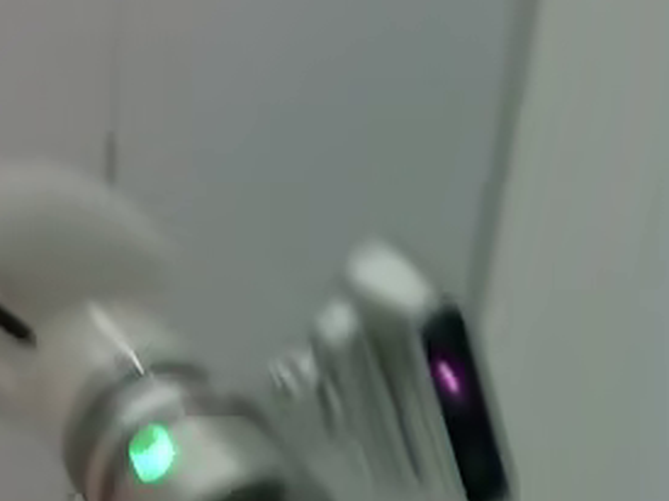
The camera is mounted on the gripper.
How far is the spot at pixel [538, 310] from me, looking through this camera? Tell me briefly. Answer: That's 4.3 feet.
Depth reading at the spot at pixel [86, 66]? Tell me briefly. Answer: It's about 4.9 feet away.
Estimate the distance from the camera to the spot at pixel [210, 310]. Tell me briefly. Answer: I'd estimate 5.1 feet.
the depth at the spot at pixel [392, 57]? Tell me briefly. Answer: 4.9 feet, roughly.
How far from the camera would you say the spot at pixel [514, 417] is? Tell me briefly. Answer: Somewhere near 4.4 feet.
How far off is the spot at pixel [212, 161] from whoever took this picture? Tell me briefly. Answer: 5.0 feet or so.
How far away does the spot at pixel [524, 402] sit from the point where this was shot? Tell me briefly. Answer: Depth: 4.4 feet.
